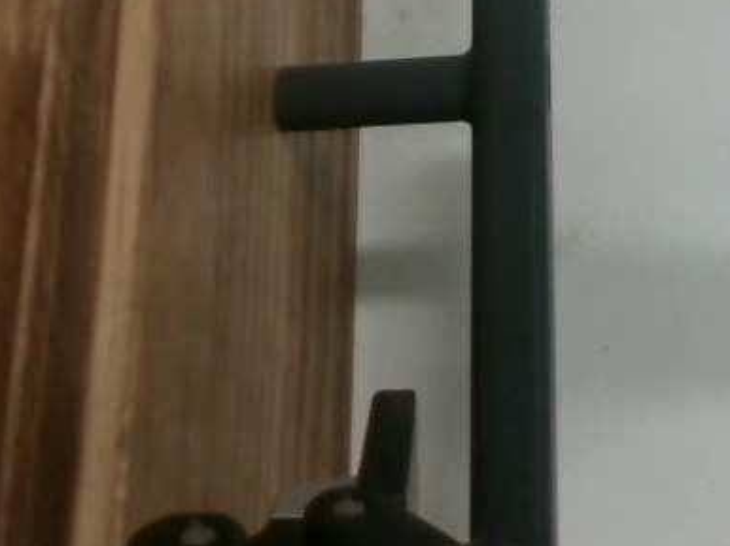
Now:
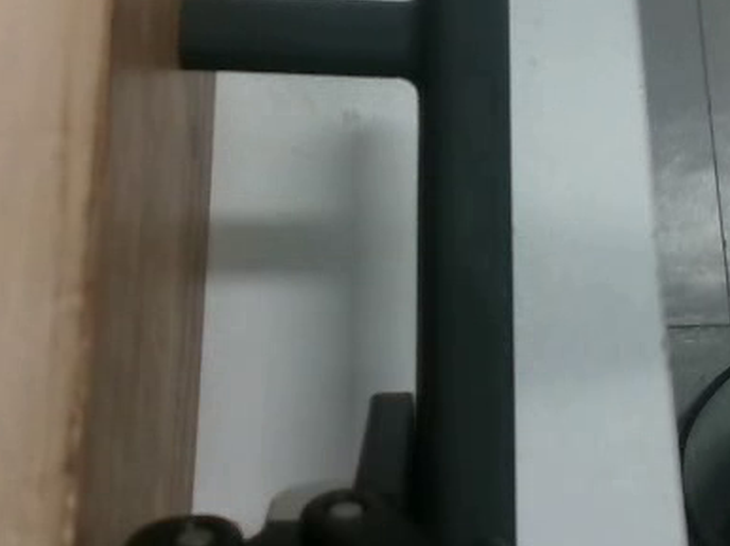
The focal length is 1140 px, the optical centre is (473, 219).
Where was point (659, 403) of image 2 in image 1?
out of view
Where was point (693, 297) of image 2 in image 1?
out of view
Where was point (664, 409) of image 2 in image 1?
out of view
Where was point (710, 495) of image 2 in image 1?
out of view
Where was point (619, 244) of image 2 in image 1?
out of view
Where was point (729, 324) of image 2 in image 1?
out of view
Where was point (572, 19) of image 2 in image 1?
out of view
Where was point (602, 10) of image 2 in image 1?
out of view
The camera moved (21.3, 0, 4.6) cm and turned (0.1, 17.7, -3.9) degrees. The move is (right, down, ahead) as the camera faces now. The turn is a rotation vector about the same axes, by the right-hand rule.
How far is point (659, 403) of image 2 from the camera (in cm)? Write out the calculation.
In image 1: out of view, so can't triangulate
Depth ≈ 25.3 cm
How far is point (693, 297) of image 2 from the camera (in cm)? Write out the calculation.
In image 1: out of view, so can't triangulate
Depth ≈ 94.8 cm
